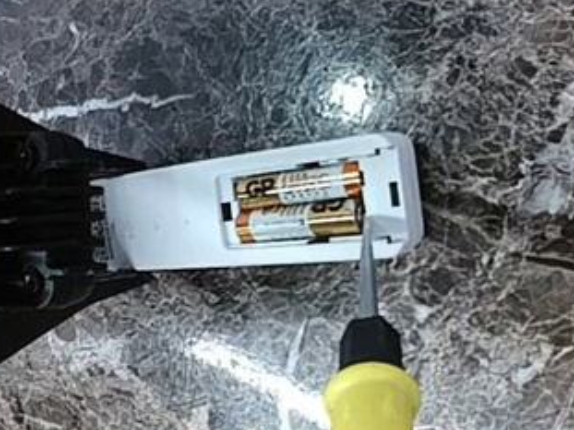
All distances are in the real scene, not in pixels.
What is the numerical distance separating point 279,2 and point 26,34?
15.6cm

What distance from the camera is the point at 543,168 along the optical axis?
171mm

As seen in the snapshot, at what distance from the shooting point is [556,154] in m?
0.170

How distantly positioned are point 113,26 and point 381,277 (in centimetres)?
16.4

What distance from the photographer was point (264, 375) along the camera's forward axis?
21.8 cm

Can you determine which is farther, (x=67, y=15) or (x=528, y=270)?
(x=67, y=15)

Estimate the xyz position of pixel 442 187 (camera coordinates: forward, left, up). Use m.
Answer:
(0.187, -0.047, 0.008)

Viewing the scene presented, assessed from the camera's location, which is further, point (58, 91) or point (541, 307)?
point (58, 91)

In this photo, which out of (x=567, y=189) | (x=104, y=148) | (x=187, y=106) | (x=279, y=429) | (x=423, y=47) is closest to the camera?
(x=567, y=189)

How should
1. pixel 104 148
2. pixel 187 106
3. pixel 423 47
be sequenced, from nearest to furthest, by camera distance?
pixel 423 47
pixel 187 106
pixel 104 148

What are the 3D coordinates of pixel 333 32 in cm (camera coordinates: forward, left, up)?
(20.9, -1.5, 6.2)

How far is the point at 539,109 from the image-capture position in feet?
0.566

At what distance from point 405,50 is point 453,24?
1.8 cm

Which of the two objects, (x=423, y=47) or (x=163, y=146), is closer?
(x=423, y=47)

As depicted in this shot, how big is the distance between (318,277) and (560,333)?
8.0 cm

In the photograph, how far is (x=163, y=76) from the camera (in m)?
0.248

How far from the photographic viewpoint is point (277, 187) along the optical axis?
193 millimetres

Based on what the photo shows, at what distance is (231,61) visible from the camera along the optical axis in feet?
0.757

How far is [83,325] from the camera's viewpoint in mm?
268

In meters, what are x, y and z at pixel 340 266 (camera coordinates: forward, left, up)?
(0.204, -0.017, -0.017)

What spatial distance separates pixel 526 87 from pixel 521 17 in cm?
2.2

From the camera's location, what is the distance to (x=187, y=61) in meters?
0.242

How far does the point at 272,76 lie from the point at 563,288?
0.401ft
